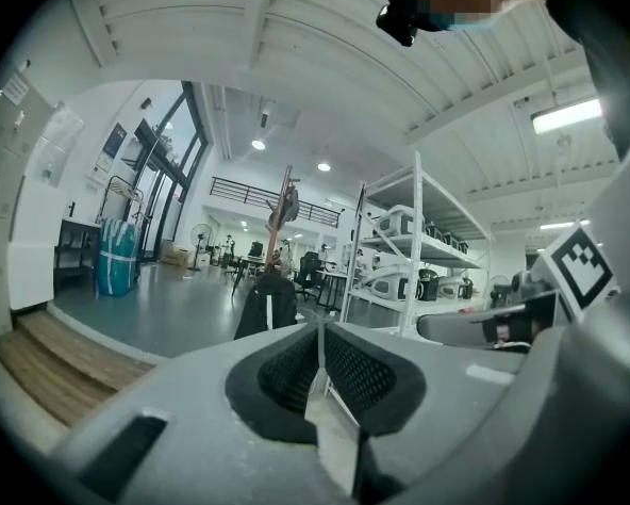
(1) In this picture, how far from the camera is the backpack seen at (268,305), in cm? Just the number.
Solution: 76.7
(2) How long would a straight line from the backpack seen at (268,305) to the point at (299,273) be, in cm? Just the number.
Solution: 292.6
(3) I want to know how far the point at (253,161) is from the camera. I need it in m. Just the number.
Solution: 6.276
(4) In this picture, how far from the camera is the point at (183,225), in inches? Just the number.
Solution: 178.2
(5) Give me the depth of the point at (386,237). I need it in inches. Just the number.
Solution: 40.6
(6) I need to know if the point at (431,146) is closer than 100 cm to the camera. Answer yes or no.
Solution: no
